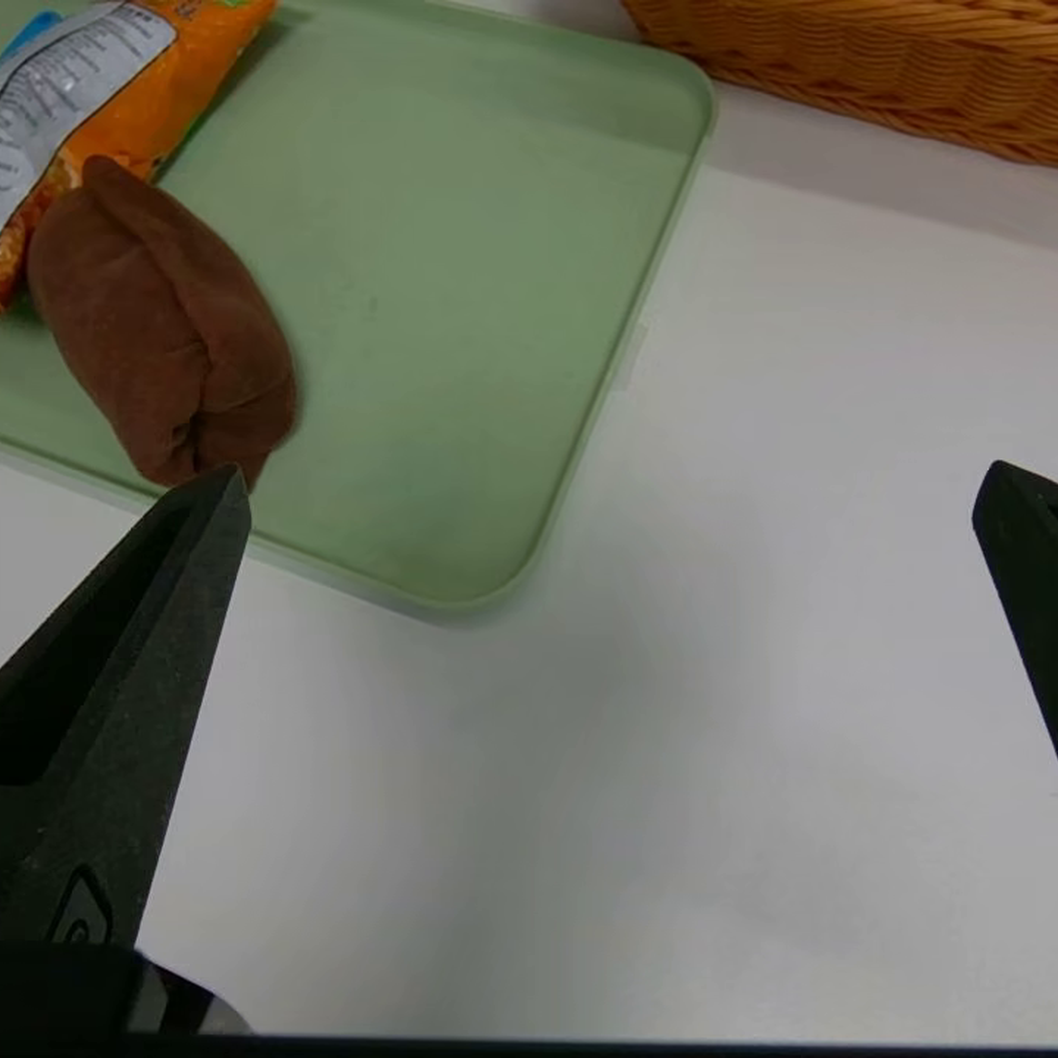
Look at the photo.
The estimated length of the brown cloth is 0.122 meters.
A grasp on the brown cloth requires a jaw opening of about 0.071 meters.
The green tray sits 0.416 meters from the camera.
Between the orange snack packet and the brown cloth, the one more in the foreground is the brown cloth.
